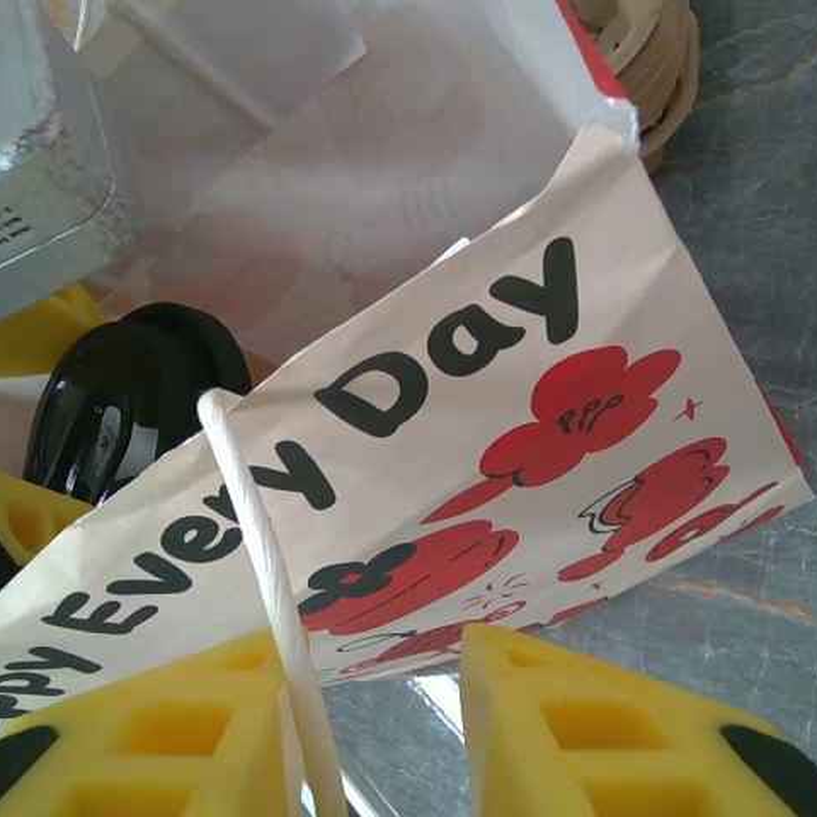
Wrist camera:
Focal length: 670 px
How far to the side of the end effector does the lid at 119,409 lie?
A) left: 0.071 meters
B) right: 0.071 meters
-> A
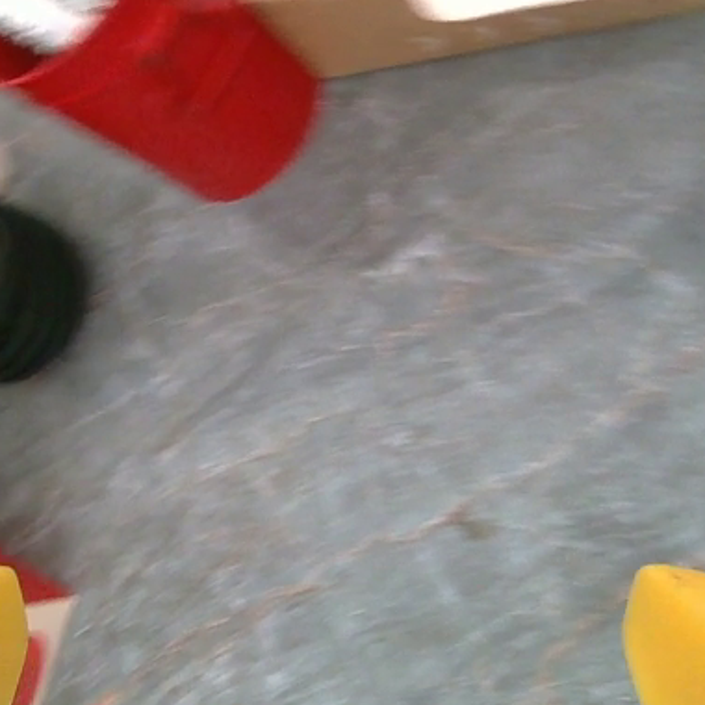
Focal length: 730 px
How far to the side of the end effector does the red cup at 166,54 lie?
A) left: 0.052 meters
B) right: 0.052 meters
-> A
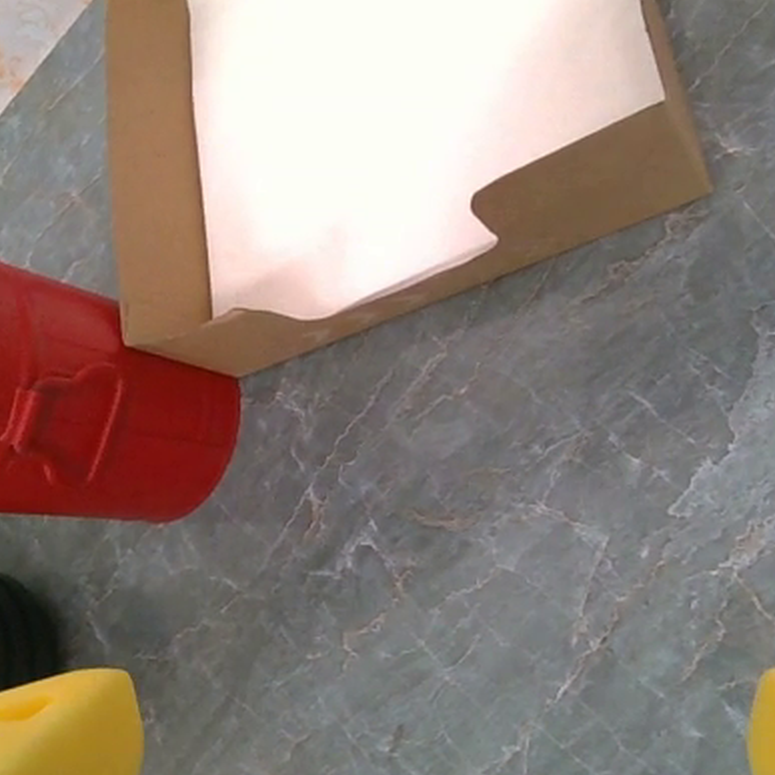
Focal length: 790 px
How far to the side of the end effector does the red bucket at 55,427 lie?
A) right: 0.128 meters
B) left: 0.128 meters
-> B
